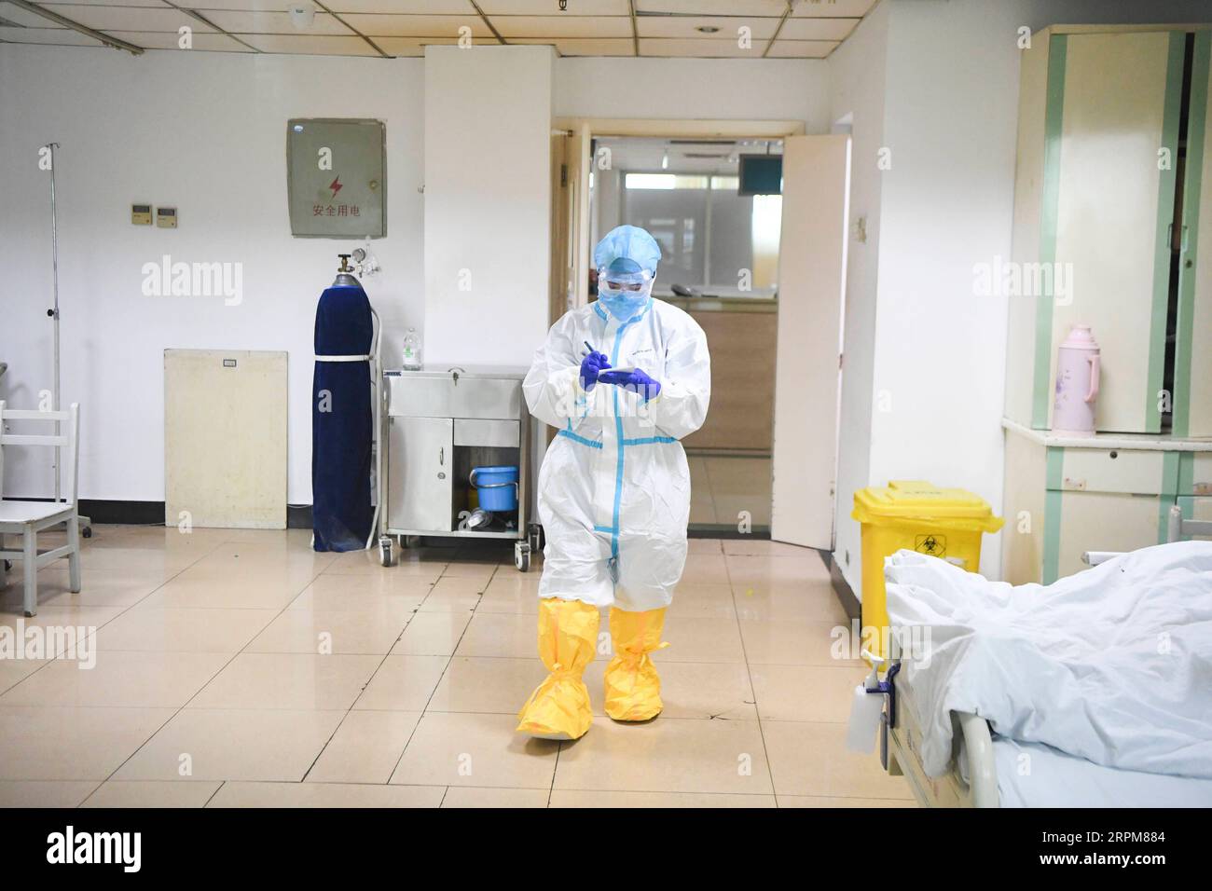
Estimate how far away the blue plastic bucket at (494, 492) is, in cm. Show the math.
Opposite edges: (469, 478), (518, 478)
Actual size ≈ 22.6 cm
Size in pixels = 518 - 469 = 49 px
Focal length ≈ 1130 px
Distance from the camera = focal length * actual size / size in pixels = 1130 * 22.6 / 49 = 521.2 cm
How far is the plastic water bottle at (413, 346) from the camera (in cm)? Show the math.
Opposite edges: (409, 328), (412, 370)
Actual size ≈ 20.7 cm
Size in pixels = sqrt((412 - 409)^2 + (370 - 328)^2) = 42 px
Distance from the camera = focal length * actual size / size in pixels = 1130 * 20.7 / 42 = 556.9 cm
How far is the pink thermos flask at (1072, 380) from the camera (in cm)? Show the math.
Opposite edges: (1083, 326), (1073, 433)
Actual size ≈ 35.6 cm
Size in pixels = sqrt((1083 - 1073)^2 + (433 - 326)^2) = 107 px
Distance from the camera = focal length * actual size / size in pixels = 1130 * 35.6 / 107 = 376.0 cm
